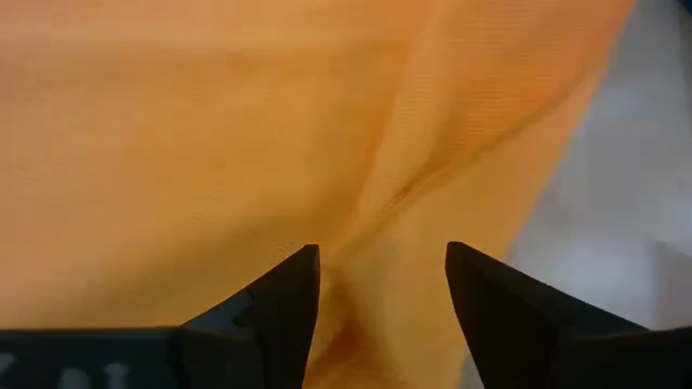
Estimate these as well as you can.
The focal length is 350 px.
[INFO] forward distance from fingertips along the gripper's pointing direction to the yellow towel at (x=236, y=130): 0.039 m.
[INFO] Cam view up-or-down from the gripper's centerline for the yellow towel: Up.
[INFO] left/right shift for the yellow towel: Left 0.054 m.
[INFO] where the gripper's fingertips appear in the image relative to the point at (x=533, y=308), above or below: Above.
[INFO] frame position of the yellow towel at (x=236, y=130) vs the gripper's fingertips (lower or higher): Higher.
